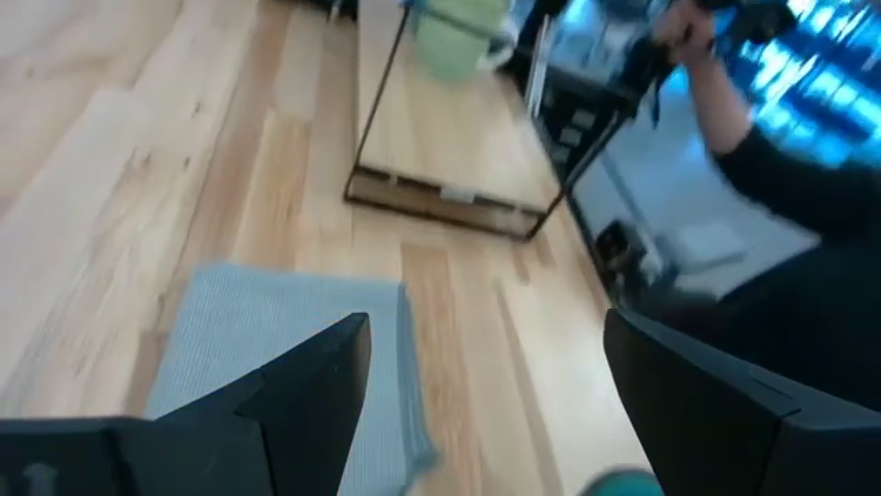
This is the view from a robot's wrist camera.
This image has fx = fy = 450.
How much lateral travel brings the tool tip in line with the grey cloth near (255, 310)?
(1) left by 129mm
(2) right by 129mm
(1) left by 129mm
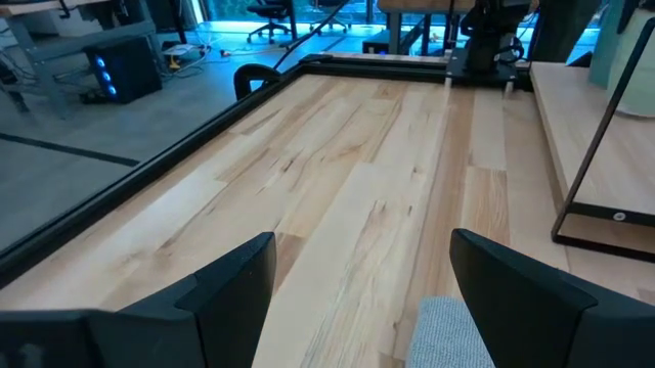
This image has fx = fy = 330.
How much lateral travel brings the tool tip in line with the grey cloth near (446, 347)?
(1) left by 60mm
(2) right by 60mm
(2) right by 60mm
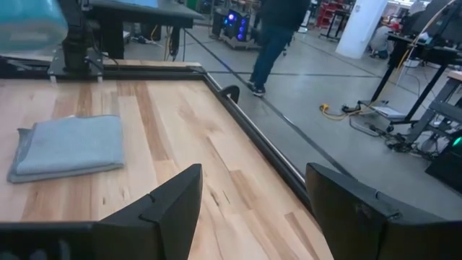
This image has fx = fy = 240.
How much lateral travel brings the tool tip in line with the grey cloth near (69, 146)?
(1) right by 288mm
(2) left by 288mm
(2) left by 288mm
